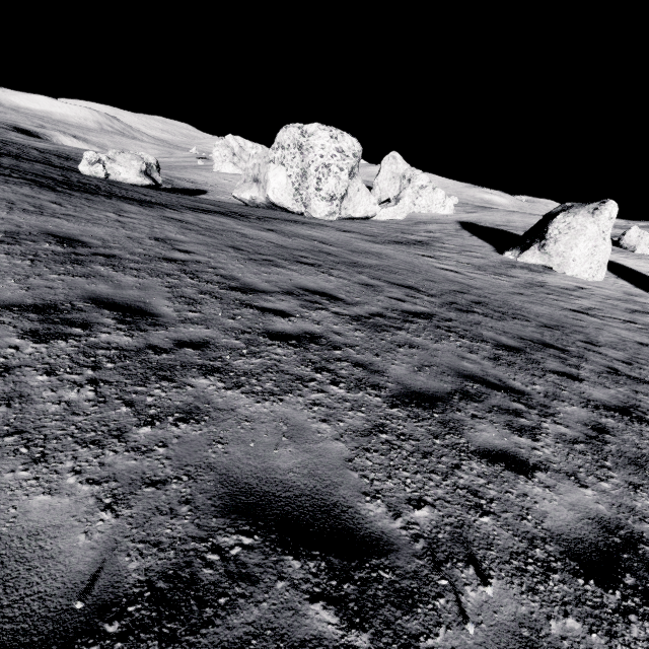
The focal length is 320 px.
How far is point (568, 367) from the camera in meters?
6.94

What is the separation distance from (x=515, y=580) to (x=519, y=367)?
187 inches

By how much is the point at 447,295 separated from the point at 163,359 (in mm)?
9442

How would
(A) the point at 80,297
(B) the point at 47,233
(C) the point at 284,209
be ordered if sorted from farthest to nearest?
(C) the point at 284,209
(B) the point at 47,233
(A) the point at 80,297

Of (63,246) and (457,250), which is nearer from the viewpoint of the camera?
(63,246)

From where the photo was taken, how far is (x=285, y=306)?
6.33 meters

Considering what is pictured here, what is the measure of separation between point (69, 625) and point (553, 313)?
14.3 m

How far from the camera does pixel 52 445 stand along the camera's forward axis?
7.90ft

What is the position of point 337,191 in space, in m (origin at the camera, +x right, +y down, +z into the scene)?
(1.07, -11.30, 27.50)

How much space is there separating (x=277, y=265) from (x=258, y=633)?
8.41 m

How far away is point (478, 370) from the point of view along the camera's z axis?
5594 mm

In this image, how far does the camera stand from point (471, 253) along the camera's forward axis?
22.5m

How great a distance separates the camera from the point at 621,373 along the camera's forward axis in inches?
294

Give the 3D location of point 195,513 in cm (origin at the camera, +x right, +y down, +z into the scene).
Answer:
(-87, 127, 217)

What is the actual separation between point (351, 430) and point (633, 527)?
274cm

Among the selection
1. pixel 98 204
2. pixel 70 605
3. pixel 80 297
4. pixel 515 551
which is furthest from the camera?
pixel 98 204

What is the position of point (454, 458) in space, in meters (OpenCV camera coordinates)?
(1.33, 1.37, 3.31)

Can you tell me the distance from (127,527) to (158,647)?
2.25 ft

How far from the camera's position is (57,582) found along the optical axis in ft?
5.52

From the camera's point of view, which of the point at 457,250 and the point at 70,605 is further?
the point at 457,250

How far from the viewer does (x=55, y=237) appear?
23.1 feet

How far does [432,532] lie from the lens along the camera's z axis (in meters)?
2.46
